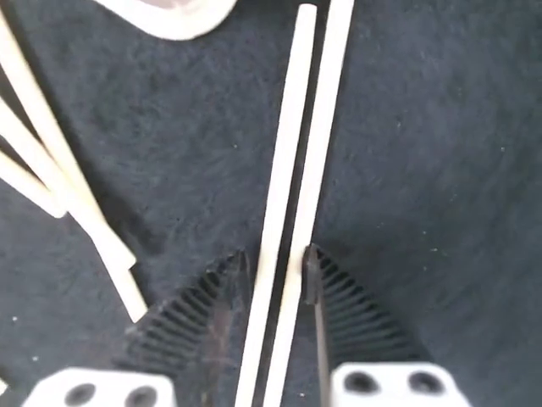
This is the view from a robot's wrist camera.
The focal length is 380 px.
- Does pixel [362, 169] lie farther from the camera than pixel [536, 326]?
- nope
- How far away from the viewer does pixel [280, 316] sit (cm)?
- ~14 centimetres
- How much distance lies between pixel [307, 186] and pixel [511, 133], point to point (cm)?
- ~7 centimetres
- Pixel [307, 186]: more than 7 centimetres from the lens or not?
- yep
